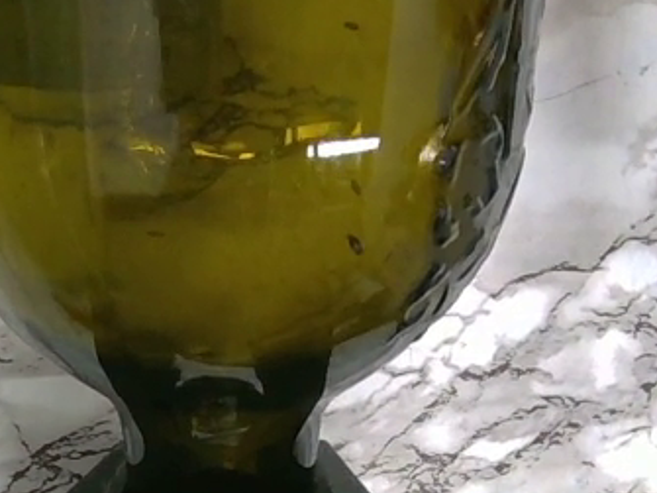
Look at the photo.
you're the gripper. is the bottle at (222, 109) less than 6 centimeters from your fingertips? nope
